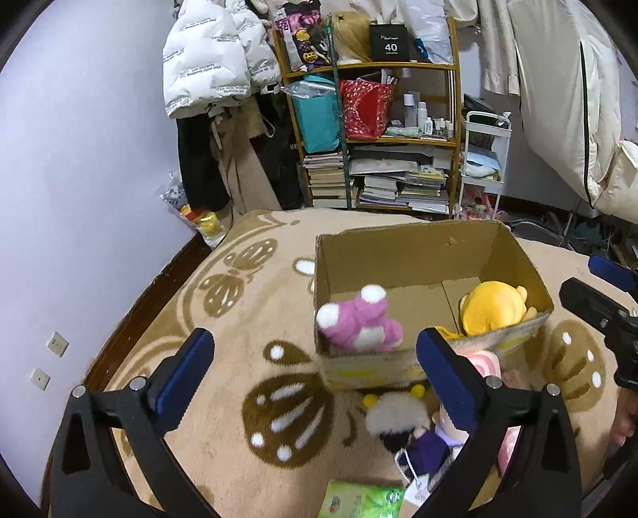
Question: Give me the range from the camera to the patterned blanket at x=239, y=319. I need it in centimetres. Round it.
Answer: About 34 cm

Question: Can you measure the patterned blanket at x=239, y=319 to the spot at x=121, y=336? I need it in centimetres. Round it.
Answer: About 97 cm

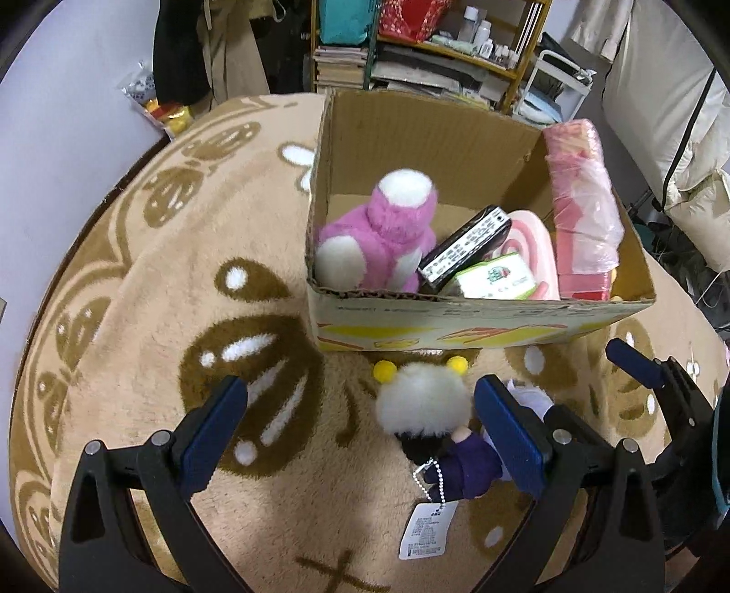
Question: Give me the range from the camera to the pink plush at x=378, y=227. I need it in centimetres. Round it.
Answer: About 11 cm

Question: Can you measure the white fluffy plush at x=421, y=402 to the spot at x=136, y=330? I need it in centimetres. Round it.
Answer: About 22 cm

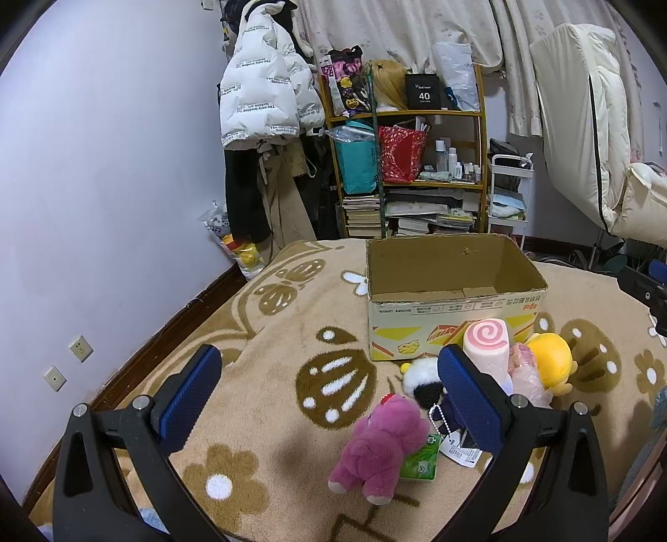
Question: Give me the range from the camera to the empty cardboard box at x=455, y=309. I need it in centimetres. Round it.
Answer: About 26 cm

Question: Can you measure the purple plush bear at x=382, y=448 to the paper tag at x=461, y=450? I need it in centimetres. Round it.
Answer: About 11 cm

